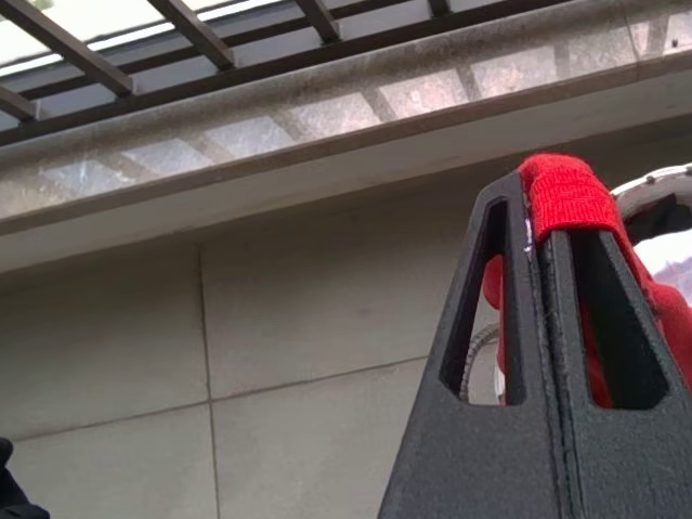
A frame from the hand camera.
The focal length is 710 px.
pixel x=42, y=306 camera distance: 1.3 metres
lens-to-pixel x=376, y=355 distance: 1.1 metres
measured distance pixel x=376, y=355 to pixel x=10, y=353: 0.6 metres
